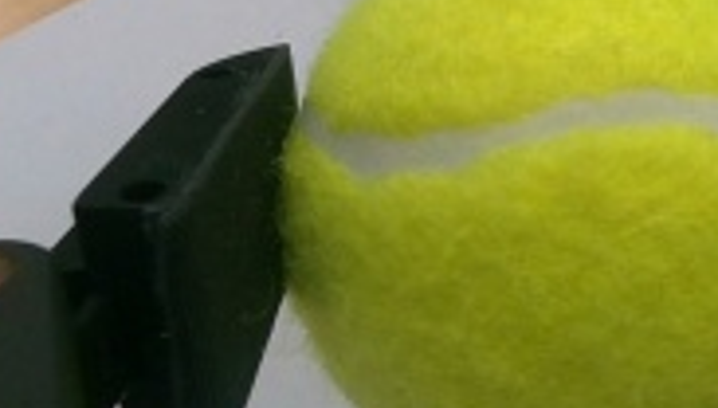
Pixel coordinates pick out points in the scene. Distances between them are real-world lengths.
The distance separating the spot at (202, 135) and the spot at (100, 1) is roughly 28.6 cm.
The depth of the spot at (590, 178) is 7.5 cm.
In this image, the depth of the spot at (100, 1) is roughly 35.4 cm.
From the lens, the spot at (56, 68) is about 33.0 cm away.
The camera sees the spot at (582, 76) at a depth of 7.6 cm.
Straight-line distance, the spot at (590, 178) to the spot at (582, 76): 1.0 cm.
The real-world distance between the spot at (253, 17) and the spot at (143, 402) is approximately 27.8 cm.
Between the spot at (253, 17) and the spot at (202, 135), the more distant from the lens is the spot at (253, 17).
